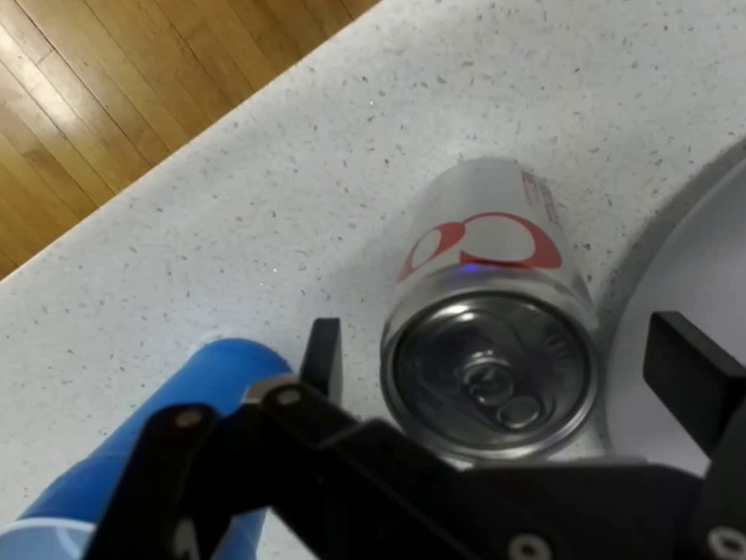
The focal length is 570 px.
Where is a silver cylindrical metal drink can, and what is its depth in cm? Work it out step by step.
Pixel: (491, 360)
Edge pixels: (393, 309), (594, 309)
Size in the image = 594 - 393 = 201 px
Actual size: about 4.9 cm
Depth = focal length * actual size / size in the image = 570 * 4.9 / 201 = 13.9 cm
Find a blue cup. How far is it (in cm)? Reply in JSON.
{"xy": [231, 362], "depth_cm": 25.9}
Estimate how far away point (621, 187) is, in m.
0.216
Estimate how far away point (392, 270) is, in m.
0.247
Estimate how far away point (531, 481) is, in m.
0.090
